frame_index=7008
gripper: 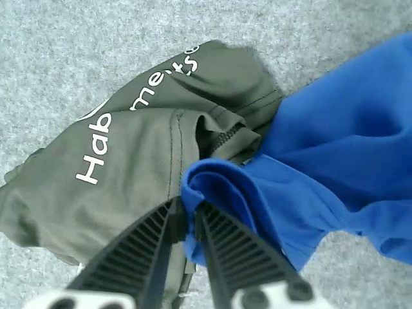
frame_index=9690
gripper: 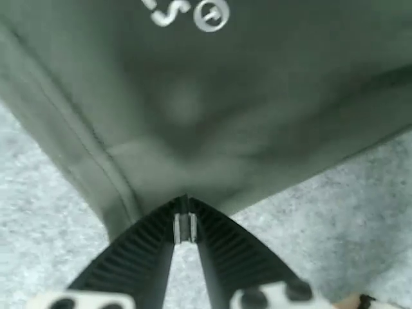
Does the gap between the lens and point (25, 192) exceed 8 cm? Yes
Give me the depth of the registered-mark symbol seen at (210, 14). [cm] 11.7 cm from the camera.
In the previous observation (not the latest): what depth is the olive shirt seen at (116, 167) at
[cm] I'd estimate 19.0 cm.
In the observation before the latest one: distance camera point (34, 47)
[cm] Close to 26.3 cm.
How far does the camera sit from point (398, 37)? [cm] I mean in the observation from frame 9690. Maybe 12.9 cm.
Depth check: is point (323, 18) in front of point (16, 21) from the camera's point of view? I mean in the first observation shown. Yes
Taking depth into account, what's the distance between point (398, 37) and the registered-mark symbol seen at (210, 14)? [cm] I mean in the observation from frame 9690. It comes to 8.5 cm.
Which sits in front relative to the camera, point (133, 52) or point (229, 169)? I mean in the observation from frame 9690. Pretty sure it's point (133, 52).
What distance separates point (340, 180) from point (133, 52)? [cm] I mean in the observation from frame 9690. It's about 12.9 cm.
